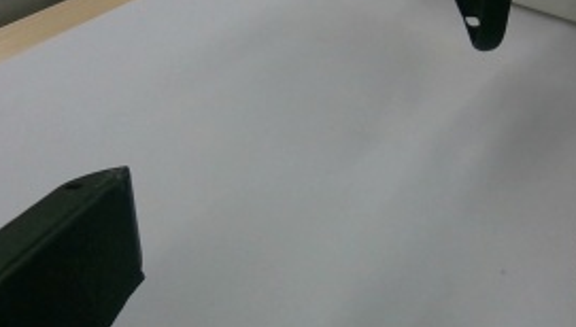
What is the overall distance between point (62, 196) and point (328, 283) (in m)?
0.146

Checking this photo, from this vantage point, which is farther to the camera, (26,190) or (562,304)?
(26,190)

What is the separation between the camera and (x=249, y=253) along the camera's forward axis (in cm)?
22.2

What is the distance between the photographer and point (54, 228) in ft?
0.234

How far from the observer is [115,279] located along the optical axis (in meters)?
0.085

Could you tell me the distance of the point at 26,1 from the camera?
178.0cm

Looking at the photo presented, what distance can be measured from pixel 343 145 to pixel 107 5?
0.300 metres

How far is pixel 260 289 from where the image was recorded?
8.22 inches

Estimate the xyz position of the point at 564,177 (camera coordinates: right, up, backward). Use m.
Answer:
(0.147, -0.007, -0.234)

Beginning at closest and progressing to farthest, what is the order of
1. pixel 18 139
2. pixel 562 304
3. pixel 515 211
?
pixel 562 304
pixel 515 211
pixel 18 139

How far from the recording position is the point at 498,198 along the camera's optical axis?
0.230 meters

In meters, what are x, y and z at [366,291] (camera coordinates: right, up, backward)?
(0.035, -0.057, -0.203)

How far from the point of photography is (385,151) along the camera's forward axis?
0.259 metres

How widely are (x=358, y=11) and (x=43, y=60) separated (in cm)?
24.0

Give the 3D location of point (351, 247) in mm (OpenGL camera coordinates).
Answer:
(31, -40, -219)

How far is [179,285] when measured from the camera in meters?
0.214

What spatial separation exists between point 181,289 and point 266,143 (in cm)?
9.7

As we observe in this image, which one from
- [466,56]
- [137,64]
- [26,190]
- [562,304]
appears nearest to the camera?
[562,304]

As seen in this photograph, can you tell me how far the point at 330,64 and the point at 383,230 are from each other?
0.141 meters

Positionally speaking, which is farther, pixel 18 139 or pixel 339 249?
pixel 18 139

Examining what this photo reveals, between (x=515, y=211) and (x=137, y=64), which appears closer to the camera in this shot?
(x=515, y=211)

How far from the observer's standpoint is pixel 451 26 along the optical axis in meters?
0.338

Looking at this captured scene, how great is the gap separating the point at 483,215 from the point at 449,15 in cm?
19.1
